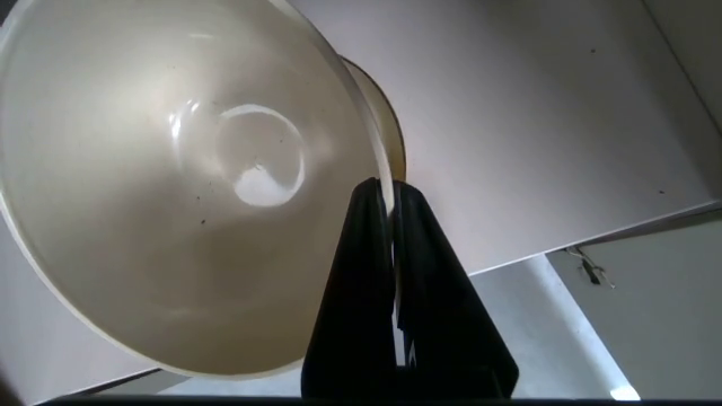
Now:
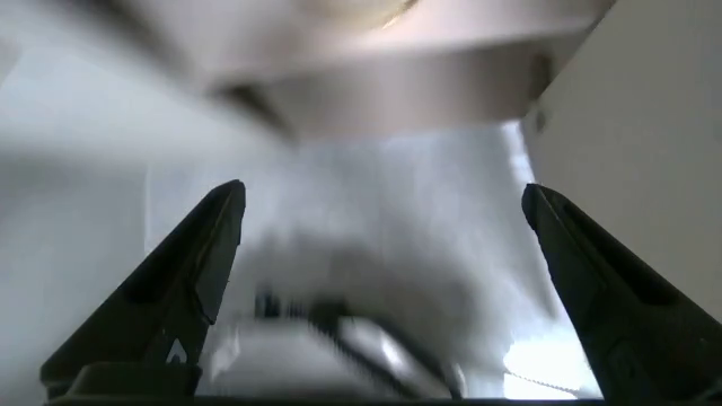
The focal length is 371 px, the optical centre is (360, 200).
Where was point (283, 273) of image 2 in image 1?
out of view
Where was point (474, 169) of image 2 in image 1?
[504, 313]
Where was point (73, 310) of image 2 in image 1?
out of view
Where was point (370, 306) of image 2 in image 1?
out of view
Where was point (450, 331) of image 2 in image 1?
out of view
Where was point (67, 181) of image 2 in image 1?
out of view
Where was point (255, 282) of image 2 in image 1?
out of view
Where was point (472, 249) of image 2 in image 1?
out of view
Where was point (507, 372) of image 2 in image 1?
out of view
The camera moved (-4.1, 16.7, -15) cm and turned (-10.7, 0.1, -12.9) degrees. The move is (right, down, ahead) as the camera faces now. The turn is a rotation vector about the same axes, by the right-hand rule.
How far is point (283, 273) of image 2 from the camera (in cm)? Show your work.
Match in image 1: out of view, so can't triangulate
Depth by eye ≈ 79.3 cm
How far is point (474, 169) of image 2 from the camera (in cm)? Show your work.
Match in image 1: (504, 313)
Lens distortion: small
Corrected for the turn = (504, 313) rotated by (10.7, -0.1, 12.9) degrees = (477, 269)
Disparity in y = 269 - 169 = 100 px
Pixels from centre = 269 - 200 = 69 px
Depth = (focal length × move down - pixels from centre × move ahead) / disparity = (371 × 16.7 - 69 × (-15)) / 100 = (6195.7 - (-1035)) / 100 = 7230.7 / 100 = 72.3 cm
